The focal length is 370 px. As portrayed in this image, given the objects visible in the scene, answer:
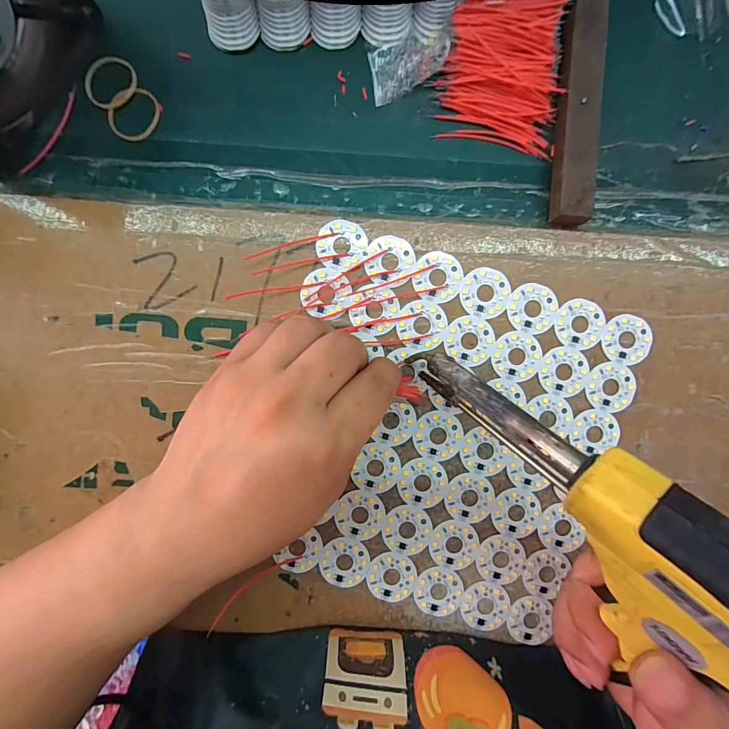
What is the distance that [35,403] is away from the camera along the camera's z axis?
224 millimetres

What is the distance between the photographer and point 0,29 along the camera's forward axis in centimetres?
18.5

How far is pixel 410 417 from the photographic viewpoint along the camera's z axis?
226 millimetres

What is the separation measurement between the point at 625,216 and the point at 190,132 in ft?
0.904

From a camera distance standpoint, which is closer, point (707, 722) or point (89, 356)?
point (707, 722)

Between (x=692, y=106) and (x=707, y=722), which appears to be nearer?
(x=707, y=722)

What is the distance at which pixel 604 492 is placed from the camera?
132mm

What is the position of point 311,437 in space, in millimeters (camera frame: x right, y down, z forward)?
(-20, 28, 139)

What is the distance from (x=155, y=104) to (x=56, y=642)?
0.283 metres

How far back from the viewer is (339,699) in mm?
181

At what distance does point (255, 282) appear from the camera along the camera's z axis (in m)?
0.223

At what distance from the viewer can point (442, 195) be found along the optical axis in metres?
0.228

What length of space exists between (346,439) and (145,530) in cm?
9.1

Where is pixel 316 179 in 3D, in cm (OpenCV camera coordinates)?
(-3.0, -11.4, 22.7)

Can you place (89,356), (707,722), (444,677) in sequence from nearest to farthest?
1. (707,722)
2. (444,677)
3. (89,356)

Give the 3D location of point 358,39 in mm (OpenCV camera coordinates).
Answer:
(-4, -198, 224)

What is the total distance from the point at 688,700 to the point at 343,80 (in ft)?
1.100

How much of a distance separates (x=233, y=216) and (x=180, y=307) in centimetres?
6.4

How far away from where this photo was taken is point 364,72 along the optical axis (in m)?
0.224

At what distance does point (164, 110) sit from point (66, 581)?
0.843 feet

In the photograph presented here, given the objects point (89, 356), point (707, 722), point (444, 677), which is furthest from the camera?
point (89, 356)

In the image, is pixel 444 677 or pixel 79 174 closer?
pixel 444 677

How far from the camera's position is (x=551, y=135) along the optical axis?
0.740 ft
